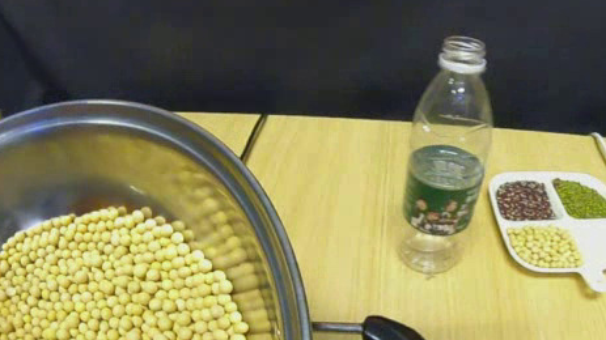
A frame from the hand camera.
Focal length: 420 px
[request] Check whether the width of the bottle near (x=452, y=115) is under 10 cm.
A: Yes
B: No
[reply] A
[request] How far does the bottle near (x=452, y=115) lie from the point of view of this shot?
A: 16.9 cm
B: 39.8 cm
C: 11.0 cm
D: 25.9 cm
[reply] D
